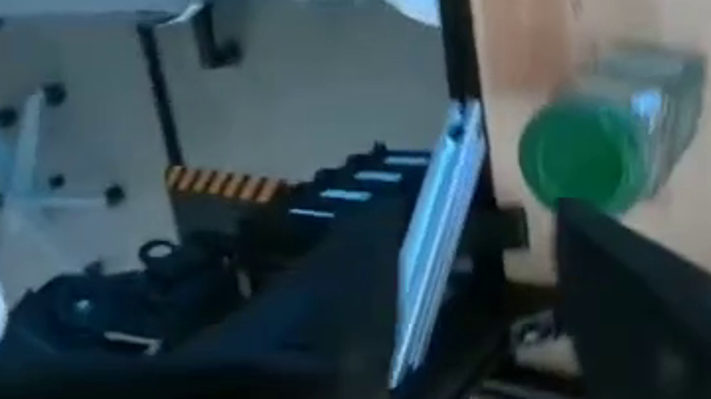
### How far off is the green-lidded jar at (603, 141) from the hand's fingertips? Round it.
roughly 12 cm

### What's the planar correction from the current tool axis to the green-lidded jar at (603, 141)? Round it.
5 cm right; 3 cm down

